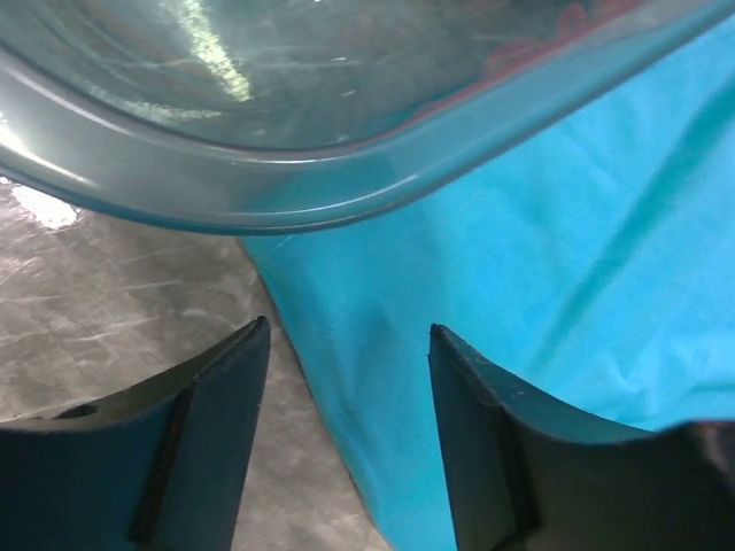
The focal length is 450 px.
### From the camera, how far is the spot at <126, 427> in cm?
6.4 cm

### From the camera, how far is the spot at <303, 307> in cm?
17.1 cm

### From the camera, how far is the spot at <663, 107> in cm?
22.0 cm

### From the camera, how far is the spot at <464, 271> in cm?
19.6 cm

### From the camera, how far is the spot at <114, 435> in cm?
6.0 cm

